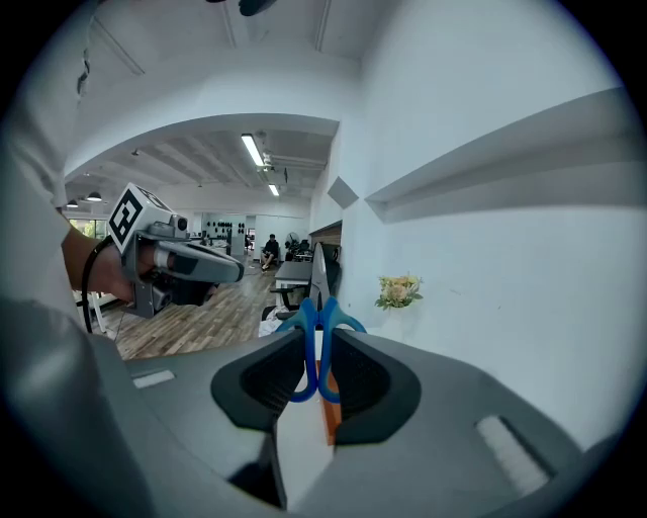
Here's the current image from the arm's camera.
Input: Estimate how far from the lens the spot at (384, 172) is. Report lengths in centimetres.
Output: 69.0 centimetres
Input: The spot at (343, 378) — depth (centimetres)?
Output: 8.6 centimetres
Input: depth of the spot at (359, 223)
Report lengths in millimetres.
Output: 961 millimetres
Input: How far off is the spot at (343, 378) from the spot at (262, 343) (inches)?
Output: 2.3 inches
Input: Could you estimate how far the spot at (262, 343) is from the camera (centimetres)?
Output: 8.1 centimetres
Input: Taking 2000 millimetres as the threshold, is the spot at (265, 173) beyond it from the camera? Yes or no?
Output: yes
